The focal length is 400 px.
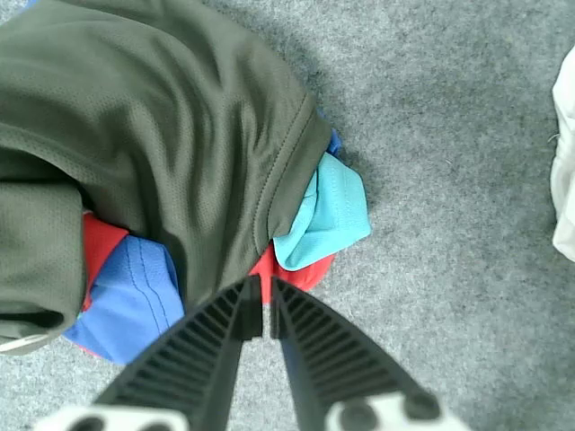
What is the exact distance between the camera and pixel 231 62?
200 mm

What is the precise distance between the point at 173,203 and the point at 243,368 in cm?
14.4

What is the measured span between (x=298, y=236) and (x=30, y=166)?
5.22 inches

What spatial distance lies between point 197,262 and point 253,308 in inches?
3.42

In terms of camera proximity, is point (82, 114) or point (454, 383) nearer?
point (82, 114)

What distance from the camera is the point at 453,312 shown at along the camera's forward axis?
0.827 feet

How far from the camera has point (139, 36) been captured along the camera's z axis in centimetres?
19.2

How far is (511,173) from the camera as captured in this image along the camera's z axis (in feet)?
0.787

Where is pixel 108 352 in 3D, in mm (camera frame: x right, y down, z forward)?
(-103, 79, 235)

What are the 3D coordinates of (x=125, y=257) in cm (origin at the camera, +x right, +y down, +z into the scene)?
(-7.0, 1.8, 17.7)

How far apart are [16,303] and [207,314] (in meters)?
0.081

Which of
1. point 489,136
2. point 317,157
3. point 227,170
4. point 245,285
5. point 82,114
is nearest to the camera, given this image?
point 245,285

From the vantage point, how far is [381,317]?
0.848 ft

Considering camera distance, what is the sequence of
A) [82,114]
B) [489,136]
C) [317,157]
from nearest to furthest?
[82,114] < [317,157] < [489,136]

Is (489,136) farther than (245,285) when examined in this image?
Yes

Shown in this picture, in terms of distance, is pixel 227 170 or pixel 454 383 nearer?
pixel 227 170

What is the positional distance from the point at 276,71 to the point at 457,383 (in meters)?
0.217

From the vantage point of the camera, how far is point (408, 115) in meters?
0.245

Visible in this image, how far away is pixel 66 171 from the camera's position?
0.486ft

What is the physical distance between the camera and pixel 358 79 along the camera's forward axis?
246 millimetres

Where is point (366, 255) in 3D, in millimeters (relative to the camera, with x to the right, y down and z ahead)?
(50, 25, 256)

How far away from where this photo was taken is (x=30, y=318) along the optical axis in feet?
0.499

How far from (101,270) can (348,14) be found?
198 mm
